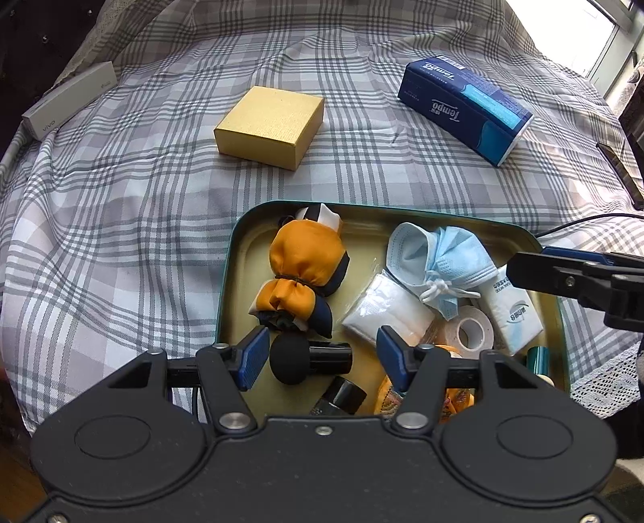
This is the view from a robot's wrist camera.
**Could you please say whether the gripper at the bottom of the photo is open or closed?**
The gripper is open.

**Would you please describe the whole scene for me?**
A tray with small items, including orange and black fabric pieces, a light blue face mask and a white roll, rests on a checked cloth. Several boxes lie on the cloth beyond the tray. Black robotic gripper parts with blue pads reach in from the bottom and the right.

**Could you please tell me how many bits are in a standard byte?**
A standard byte has eight bits.

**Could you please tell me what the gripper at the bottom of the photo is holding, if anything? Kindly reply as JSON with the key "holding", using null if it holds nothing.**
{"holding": null}

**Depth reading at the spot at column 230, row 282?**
roughly 21.8 cm

